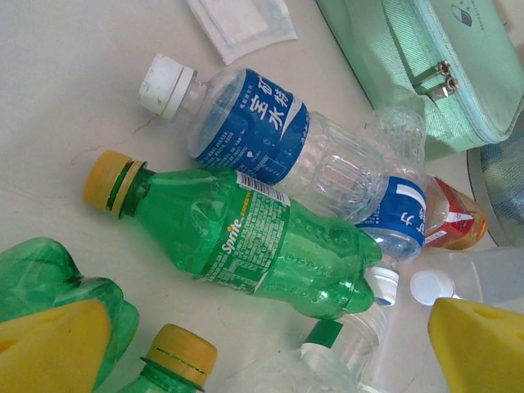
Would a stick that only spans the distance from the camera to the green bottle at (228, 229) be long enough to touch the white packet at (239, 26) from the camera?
No
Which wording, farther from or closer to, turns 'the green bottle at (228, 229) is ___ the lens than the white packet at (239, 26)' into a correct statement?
Closer to
